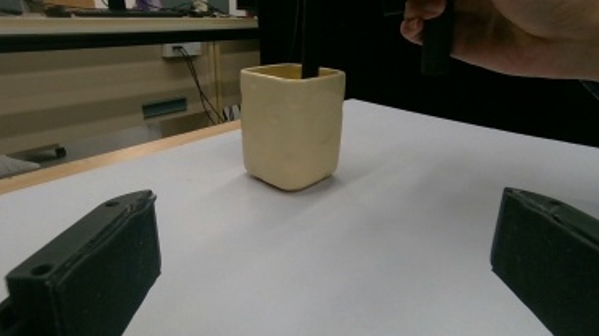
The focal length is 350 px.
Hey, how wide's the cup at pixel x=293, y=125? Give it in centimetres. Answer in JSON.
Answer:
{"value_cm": 9.9}
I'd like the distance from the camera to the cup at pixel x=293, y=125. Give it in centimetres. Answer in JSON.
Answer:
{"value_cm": 31.0}
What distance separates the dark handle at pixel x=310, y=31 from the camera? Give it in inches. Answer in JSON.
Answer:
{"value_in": 12.5}
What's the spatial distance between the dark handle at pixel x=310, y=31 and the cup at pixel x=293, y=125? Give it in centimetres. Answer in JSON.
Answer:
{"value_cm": 8.8}
